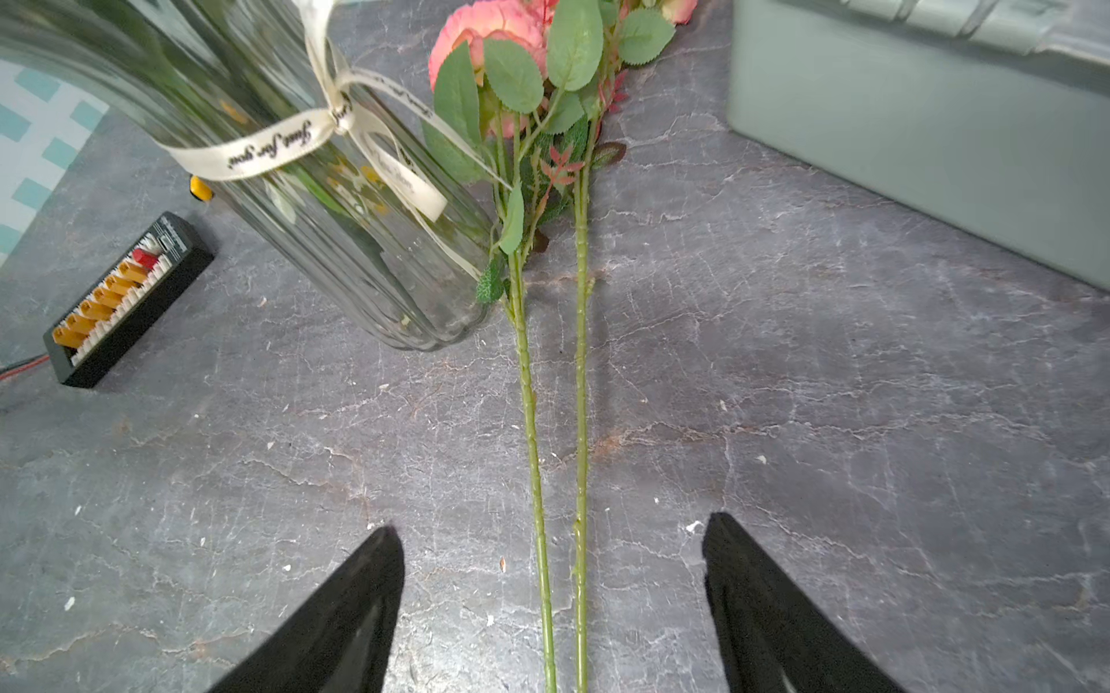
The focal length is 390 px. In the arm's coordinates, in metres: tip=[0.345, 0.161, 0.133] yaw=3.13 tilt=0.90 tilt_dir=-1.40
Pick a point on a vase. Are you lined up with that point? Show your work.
Vase: at (202, 68)
Spot straight below the gripper: (600, 536)
Error right in the picture ≈ -0.088 m
Error up in the picture ≈ 0.117 m
Picture right, in the arm's axes = (cos(yaw), sin(yaw)) = (cos(3.13), sin(3.13)) = (-1.000, 0.012)
Picture up, in the arm's axes = (-sin(yaw), cos(yaw)) = (-0.012, -1.000)
Move = error right × picture right + error up × picture up = -0.088 × (-1.000, 0.012) + 0.117 × (-0.012, -1.000) = (0.087, -0.118) m
Goal = tip + move = (0.345, 0.161) + (0.087, -0.118) = (0.432, 0.043) m
Distance to move = √(0.087² + (-0.118)²) = 0.147 m
Lined up (within 0.02 m)? 0.147 ≥ 0.02, so no
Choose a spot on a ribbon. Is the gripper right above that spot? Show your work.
Ribbon: at (260, 152)
Spot straight below the gripper: (600, 536)
Error right in the picture ≈ -0.091 m
Error up in the picture ≈ 0.112 m
Picture right, in the arm's axes = (cos(yaw), sin(yaw)) = (cos(3.13), sin(3.13)) = (-1.000, 0.012)
Picture up, in the arm's axes = (-sin(yaw), cos(yaw)) = (-0.012, -1.000)
Move = error right × picture right + error up × picture up = -0.091 × (-1.000, 0.012) + 0.112 × (-0.012, -1.000) = (0.090, -0.113) m
Goal = tip + move = (0.345, 0.161) + (0.090, -0.113) = (0.435, 0.048) m
Distance to move = √(0.090² + (-0.113)²) = 0.144 m
Lined up (within 0.02 m)? 0.144 ≥ 0.02, so no
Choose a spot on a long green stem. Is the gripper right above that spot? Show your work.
Long green stem: at (583, 177)
Spot straight below the gripper: (600, 536)
Error right in the picture ≈ 0.002 m
Error up in the picture ≈ 0.206 m
Picture right, in the arm's axes = (cos(yaw), sin(yaw)) = (cos(3.13), sin(3.13)) = (-1.000, 0.012)
Picture up, in the arm's axes = (-sin(yaw), cos(yaw)) = (-0.012, -1.000)
Move = error right × picture right + error up × picture up = 0.002 × (-1.000, 0.012) + 0.206 × (-0.012, -1.000) = (-0.004, -0.206) m
Goal = tip + move = (0.345, 0.161) + (-0.004, -0.206) = (0.341, -0.045) m
Distance to move = √((-0.004)² + (-0.206)²) = 0.206 m
Lined up (within 0.02 m)? 0.206 ≥ 0.02, so no
